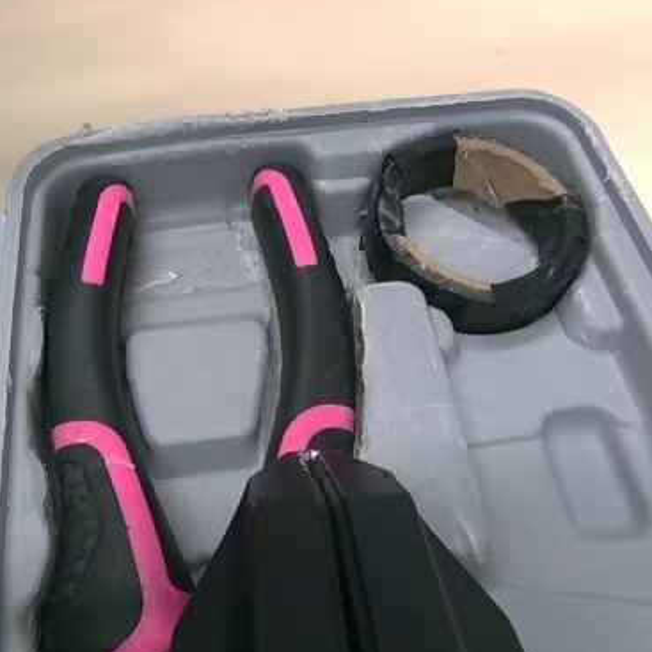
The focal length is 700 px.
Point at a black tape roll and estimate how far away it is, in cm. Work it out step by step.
Location: (482, 167)
Edges: (380, 172), (566, 289)
Size in the image = sqrt((566 - 380)**2 + (289 - 172)**2) = 220 px
Real size ~ 4.4 cm
Distance = focal length * real size / size in the image = 700 * 4.4 / 220 = 14.0 cm
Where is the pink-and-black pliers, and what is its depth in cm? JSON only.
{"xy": [119, 583], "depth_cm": 10.1}
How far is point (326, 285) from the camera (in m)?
0.126
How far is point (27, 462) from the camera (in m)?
0.114
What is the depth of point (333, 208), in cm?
14.9
